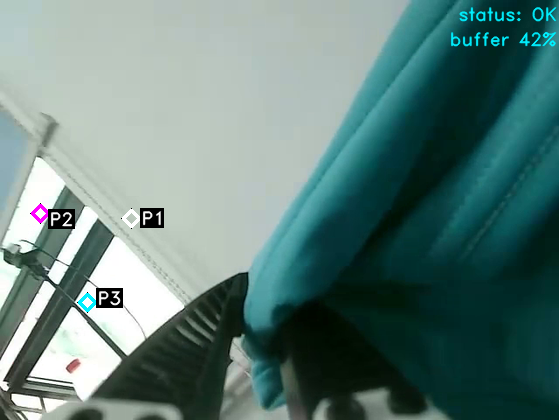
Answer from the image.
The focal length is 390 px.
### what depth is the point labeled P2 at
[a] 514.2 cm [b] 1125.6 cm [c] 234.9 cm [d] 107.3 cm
[d] 107.3 cm

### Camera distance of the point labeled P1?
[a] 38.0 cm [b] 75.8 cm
[b] 75.8 cm

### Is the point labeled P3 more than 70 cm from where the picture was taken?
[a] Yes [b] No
[a] Yes

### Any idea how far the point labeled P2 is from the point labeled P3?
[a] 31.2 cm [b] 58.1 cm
[a] 31.2 cm

